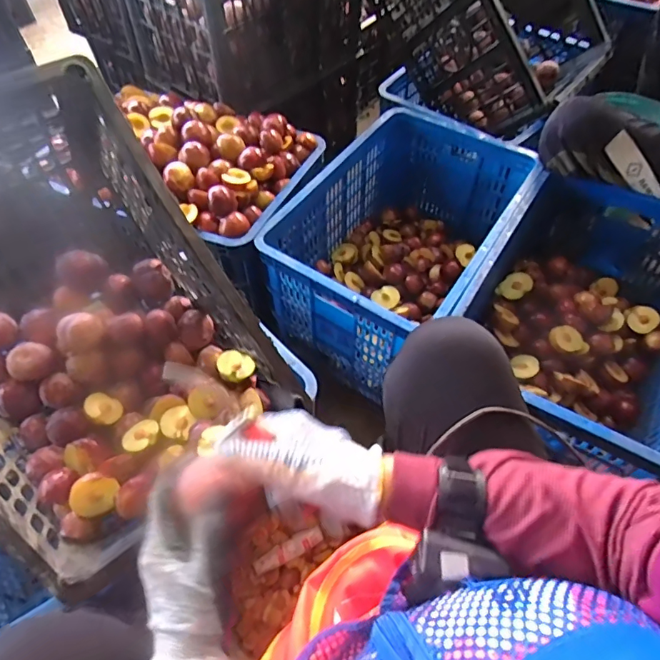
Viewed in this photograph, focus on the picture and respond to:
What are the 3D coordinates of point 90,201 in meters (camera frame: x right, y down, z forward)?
(-0.378, -0.202, 0.747)

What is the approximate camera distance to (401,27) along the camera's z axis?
113.3 cm

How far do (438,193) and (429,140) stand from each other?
5.82 inches

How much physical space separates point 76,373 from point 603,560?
2.114 feet

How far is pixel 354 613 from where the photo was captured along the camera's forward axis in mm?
467

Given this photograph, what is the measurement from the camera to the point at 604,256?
3.457ft

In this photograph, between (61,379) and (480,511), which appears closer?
(480,511)

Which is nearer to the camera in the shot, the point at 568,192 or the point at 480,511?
the point at 480,511

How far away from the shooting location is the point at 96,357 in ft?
2.182

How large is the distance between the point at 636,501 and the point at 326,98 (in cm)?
132.6

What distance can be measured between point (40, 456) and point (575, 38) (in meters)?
1.477

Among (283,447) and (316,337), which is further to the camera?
(316,337)

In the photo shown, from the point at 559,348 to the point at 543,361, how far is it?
0.157ft

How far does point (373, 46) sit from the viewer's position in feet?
4.856

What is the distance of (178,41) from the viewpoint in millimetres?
1040

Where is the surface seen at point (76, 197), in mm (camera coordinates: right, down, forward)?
(-396, -207, 740)

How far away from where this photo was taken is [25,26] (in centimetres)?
196.4

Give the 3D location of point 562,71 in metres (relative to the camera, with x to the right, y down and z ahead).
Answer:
(0.615, -0.685, 1.254)

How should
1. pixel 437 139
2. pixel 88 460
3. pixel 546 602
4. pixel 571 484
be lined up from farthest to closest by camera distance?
pixel 437 139 → pixel 88 460 → pixel 571 484 → pixel 546 602

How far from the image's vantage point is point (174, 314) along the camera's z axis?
0.720m

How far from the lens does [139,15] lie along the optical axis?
3.526 feet

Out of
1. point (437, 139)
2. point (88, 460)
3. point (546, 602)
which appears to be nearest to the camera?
point (546, 602)

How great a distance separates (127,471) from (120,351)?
6.83 inches
